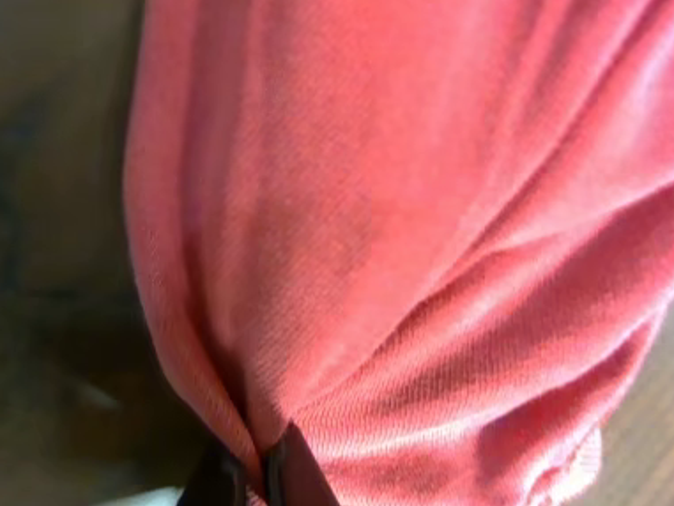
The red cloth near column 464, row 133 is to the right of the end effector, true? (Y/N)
Y

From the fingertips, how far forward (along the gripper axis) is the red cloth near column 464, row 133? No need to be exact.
~3 cm

